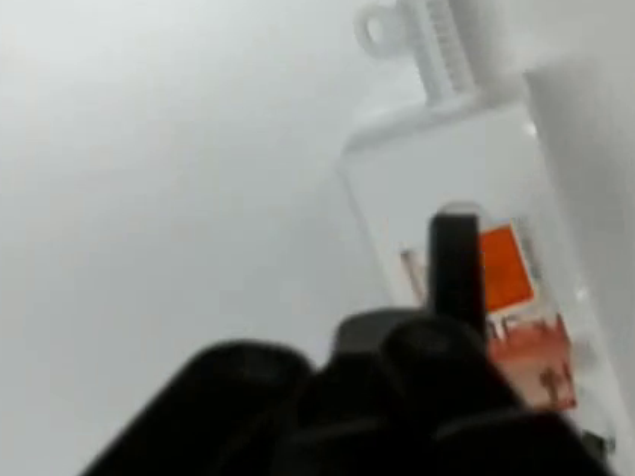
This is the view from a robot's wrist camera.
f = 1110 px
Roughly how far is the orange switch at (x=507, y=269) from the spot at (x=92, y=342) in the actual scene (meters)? 0.129 m
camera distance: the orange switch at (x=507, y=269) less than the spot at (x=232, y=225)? Yes
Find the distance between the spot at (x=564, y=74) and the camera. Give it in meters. 0.284 m
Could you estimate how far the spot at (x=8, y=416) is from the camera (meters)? 0.340 m
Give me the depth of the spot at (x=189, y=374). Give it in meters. 0.121 m
